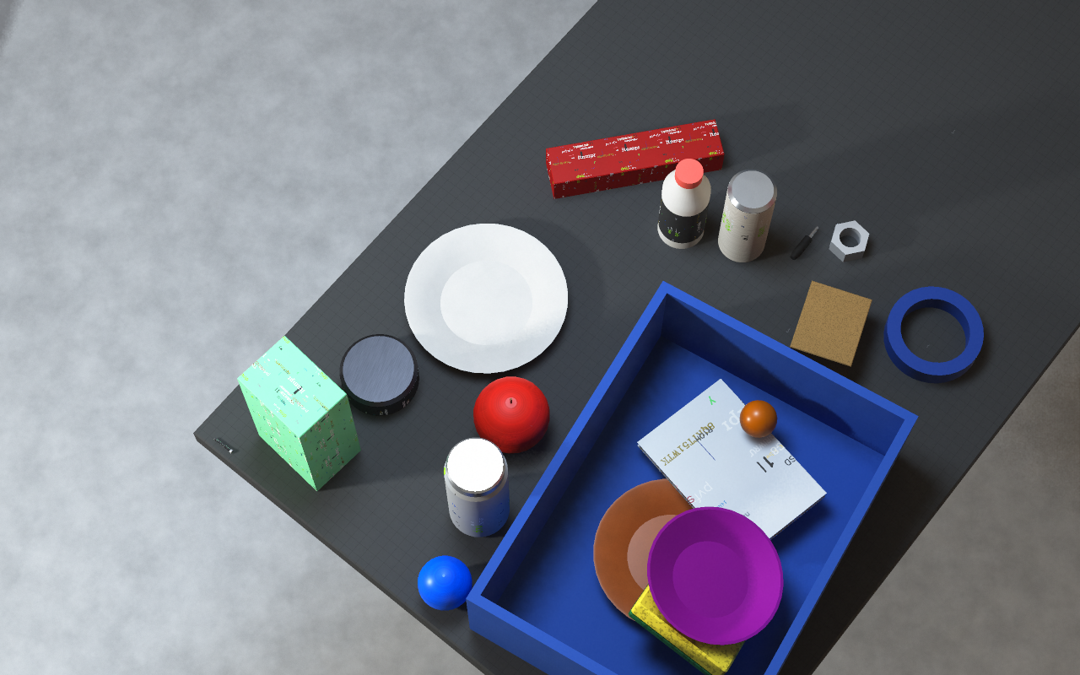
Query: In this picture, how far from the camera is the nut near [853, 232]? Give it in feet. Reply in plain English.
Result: Maybe 7.3 ft.
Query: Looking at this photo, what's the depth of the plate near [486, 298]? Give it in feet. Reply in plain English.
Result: Looks like 7.3 ft.
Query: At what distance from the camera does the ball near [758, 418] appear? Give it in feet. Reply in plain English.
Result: Somewhere near 6.8 ft.
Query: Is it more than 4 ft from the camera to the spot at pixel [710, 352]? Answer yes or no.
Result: Yes
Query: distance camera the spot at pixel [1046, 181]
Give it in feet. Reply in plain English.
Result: 7.5 ft or so.
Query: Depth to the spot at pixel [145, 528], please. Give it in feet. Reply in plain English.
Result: Close to 9.9 ft.
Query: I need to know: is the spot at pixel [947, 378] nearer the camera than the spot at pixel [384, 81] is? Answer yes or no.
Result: Yes
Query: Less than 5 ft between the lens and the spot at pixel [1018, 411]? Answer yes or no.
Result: No
